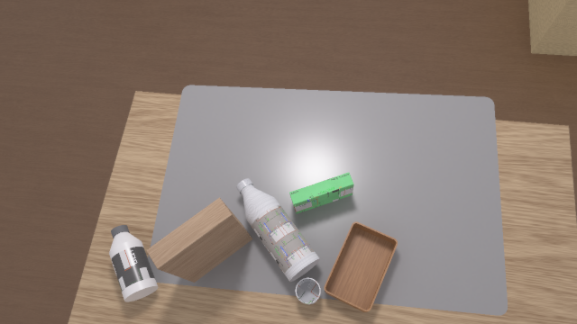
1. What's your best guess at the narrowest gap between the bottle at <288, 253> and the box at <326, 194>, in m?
0.016
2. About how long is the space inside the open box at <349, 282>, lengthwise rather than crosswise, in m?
0.126
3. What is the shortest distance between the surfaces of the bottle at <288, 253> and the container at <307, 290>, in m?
0.009
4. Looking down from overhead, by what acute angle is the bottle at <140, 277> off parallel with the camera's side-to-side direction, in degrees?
64
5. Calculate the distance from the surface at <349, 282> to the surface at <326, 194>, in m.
0.156
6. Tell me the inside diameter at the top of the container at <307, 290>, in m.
0.039
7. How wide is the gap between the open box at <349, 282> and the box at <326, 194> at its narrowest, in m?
0.056
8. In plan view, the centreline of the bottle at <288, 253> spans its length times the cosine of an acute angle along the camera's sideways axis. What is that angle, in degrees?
55
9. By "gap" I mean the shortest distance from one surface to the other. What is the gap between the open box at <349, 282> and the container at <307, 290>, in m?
0.006
